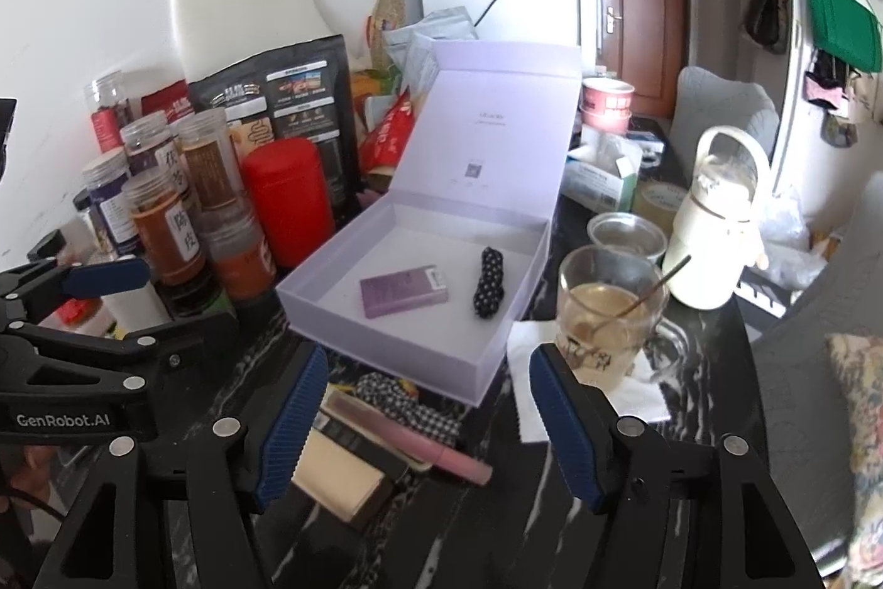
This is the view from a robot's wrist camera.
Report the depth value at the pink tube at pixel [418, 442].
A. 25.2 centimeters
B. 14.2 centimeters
A. 25.2 centimeters
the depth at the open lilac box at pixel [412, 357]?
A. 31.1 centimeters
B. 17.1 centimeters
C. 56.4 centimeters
A. 31.1 centimeters
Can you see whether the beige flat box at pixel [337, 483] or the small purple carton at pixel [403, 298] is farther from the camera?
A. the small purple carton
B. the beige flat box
A. the small purple carton
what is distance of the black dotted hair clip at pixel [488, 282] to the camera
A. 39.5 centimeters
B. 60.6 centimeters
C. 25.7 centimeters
A. 39.5 centimeters
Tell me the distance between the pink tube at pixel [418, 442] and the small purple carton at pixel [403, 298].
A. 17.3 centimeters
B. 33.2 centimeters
A. 17.3 centimeters
